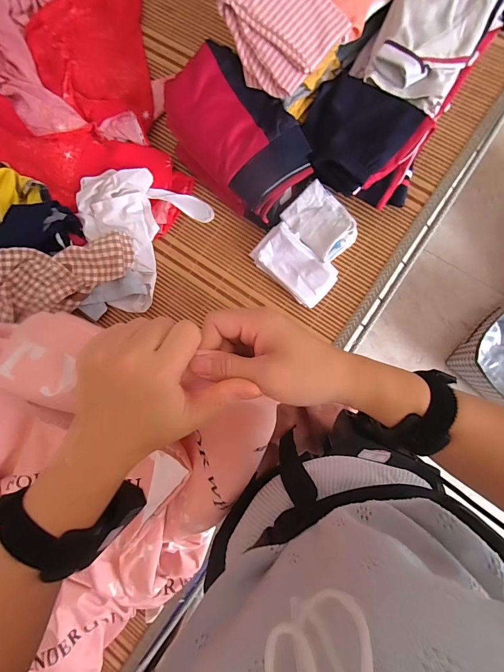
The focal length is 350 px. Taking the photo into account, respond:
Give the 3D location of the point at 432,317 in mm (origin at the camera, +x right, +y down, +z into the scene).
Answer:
(625, -63, 1216)

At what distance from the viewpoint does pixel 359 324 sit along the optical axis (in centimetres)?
75.6

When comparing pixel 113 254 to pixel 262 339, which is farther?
pixel 113 254

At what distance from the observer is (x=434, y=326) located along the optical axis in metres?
1.212

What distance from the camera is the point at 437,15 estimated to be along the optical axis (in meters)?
0.656

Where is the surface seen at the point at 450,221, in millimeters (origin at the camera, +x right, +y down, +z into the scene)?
(705, -405, 1247)

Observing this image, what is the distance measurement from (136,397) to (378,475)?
0.295 m

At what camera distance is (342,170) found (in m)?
0.685

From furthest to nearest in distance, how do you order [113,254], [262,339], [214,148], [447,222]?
1. [447,222]
2. [113,254]
3. [214,148]
4. [262,339]

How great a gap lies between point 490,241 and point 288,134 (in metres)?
0.970

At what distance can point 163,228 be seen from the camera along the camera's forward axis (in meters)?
0.806

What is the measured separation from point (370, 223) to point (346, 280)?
0.138m

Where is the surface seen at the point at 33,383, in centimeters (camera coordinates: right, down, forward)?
(-16.0, 3.5, 25.8)

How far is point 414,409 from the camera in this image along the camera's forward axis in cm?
24.1

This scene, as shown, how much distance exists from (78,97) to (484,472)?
99.2cm

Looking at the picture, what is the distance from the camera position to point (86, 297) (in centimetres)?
78.6

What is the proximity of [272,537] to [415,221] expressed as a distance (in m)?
0.689

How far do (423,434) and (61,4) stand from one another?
116.4 cm

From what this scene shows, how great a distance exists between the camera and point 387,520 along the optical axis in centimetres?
31.4

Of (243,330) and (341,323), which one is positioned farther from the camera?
(341,323)

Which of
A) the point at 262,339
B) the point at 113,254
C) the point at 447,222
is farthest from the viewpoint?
the point at 447,222

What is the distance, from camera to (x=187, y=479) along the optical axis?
21.42 inches
